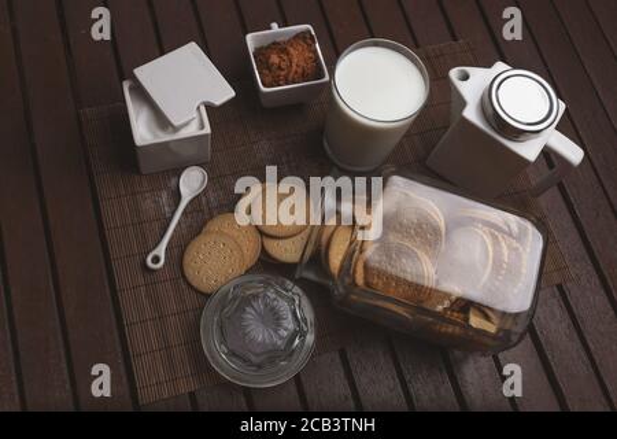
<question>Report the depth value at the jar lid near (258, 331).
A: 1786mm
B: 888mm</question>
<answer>B</answer>
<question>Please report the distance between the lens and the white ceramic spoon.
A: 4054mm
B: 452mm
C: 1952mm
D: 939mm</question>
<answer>D</answer>
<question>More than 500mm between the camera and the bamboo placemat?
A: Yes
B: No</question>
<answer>A</answer>
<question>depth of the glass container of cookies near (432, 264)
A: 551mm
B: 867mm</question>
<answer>B</answer>
